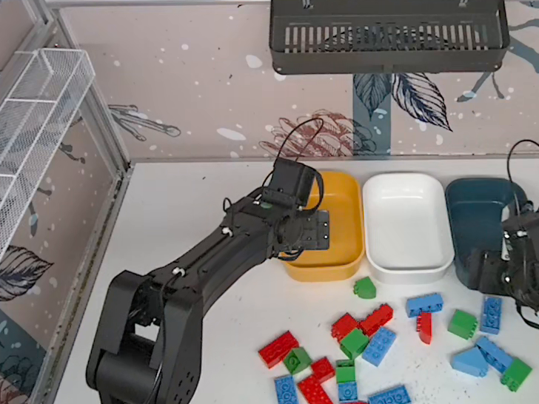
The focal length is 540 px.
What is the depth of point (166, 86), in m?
1.12
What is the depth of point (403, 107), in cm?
119.0
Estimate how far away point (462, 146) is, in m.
1.26
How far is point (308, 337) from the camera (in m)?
0.94
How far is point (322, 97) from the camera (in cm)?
116.1
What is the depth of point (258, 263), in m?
0.68
